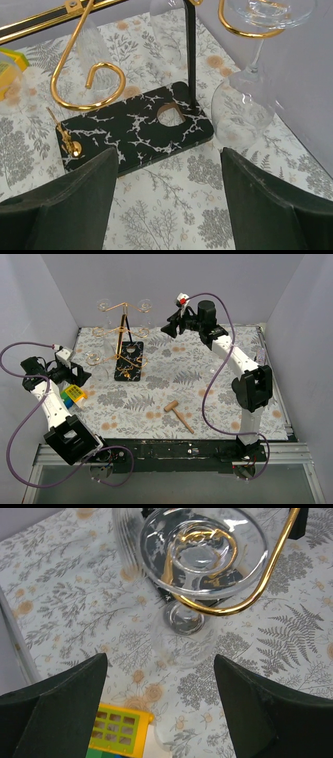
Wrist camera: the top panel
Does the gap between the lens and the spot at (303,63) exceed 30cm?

Yes.

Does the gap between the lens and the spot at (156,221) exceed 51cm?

No.

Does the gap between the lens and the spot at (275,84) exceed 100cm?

No.

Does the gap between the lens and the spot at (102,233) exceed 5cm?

Yes.

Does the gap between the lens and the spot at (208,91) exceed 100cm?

No.

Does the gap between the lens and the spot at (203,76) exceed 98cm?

No.

